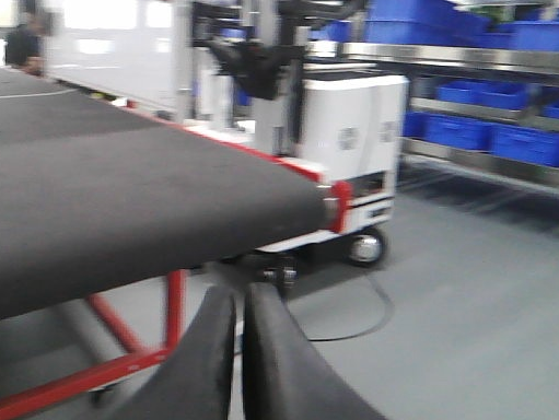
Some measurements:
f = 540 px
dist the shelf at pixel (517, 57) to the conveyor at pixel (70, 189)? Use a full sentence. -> The conveyor at pixel (70, 189) lies at a distance from the shelf at pixel (517, 57) of about 8.5 ft.
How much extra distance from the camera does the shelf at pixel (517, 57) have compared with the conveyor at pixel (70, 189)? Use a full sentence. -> The depth of the shelf at pixel (517, 57) exceeds that of the conveyor at pixel (70, 189) by 6.4 ft.
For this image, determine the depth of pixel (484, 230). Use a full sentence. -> From where the picture was taken, pixel (484, 230) is about 9.7 ft away.
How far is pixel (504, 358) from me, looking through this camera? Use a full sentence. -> The range from the camera to pixel (504, 358) is 6.1 ft.
